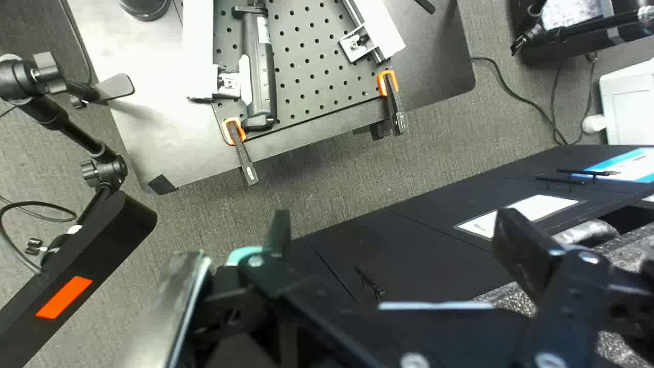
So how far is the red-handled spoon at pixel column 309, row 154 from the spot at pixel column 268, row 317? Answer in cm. No red-handled spoon in this image.
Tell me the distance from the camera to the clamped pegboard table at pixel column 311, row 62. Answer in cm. Around 62.1 cm.
